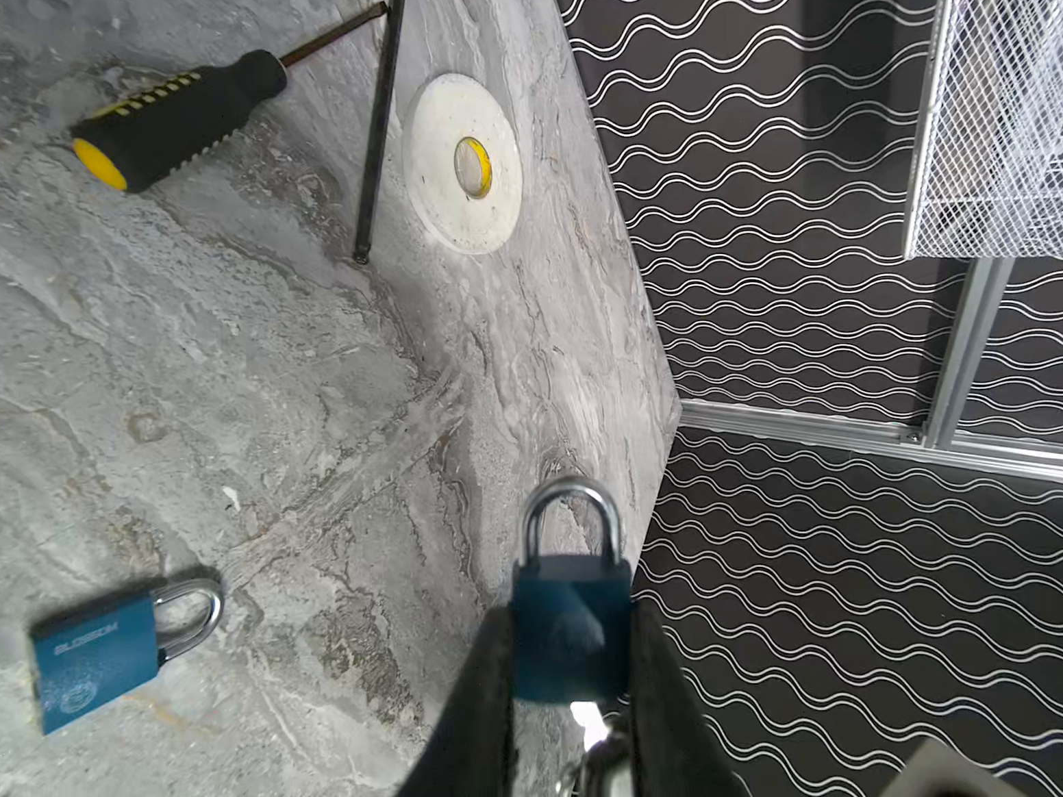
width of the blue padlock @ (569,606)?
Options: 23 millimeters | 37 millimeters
23 millimeters
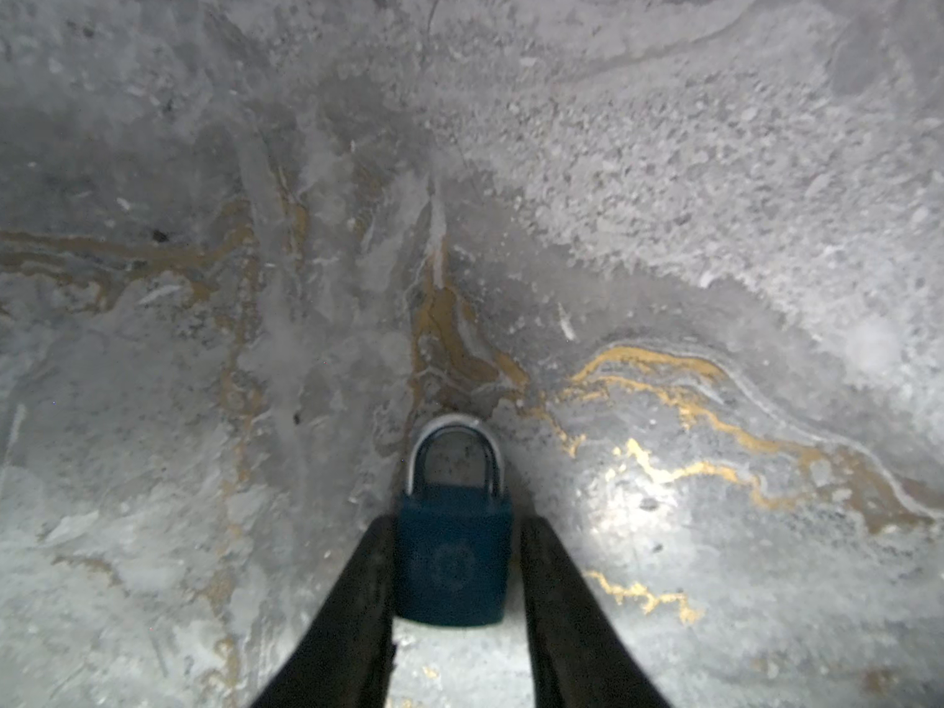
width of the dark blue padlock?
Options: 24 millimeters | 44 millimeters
24 millimeters
